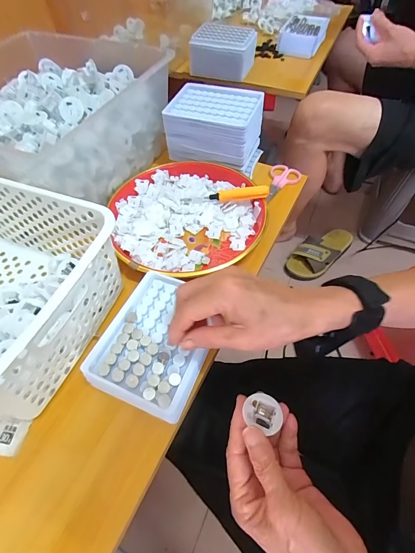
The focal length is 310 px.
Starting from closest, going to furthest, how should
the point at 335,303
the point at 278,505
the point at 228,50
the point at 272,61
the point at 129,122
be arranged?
the point at 278,505
the point at 335,303
the point at 129,122
the point at 228,50
the point at 272,61

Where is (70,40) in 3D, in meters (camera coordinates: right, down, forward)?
(-0.220, -0.379, 0.493)

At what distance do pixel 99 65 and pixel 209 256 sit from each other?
39.4 cm

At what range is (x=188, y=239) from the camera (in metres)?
0.428

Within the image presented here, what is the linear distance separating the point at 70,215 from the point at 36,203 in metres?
0.046

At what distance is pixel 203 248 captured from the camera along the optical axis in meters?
0.412

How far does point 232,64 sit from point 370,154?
37.9cm

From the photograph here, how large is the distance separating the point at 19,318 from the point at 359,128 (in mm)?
739

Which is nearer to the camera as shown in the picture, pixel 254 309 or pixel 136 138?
pixel 254 309

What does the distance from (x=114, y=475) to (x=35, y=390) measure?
10.2 centimetres

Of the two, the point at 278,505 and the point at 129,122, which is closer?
the point at 278,505

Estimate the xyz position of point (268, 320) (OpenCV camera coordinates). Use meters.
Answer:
(0.048, 0.034, 0.241)

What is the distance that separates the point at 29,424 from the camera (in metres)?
0.298

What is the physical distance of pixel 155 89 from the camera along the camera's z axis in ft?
1.535

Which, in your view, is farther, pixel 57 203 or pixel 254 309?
pixel 57 203

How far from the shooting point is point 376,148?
0.714 metres

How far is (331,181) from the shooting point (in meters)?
1.149

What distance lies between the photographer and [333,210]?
1144mm

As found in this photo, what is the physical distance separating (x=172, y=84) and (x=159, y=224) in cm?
51.4

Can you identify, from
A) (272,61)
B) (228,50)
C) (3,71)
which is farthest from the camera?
(272,61)

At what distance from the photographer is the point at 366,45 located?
2.102 feet

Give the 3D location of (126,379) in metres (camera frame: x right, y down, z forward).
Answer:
(-0.074, 0.094, 0.281)

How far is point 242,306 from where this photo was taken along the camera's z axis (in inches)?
9.27
